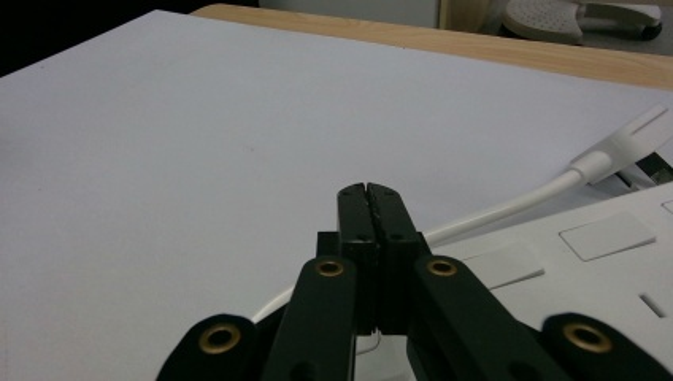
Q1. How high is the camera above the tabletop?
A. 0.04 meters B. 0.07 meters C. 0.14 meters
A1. C.

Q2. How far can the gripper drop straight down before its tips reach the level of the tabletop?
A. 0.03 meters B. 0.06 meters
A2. B.

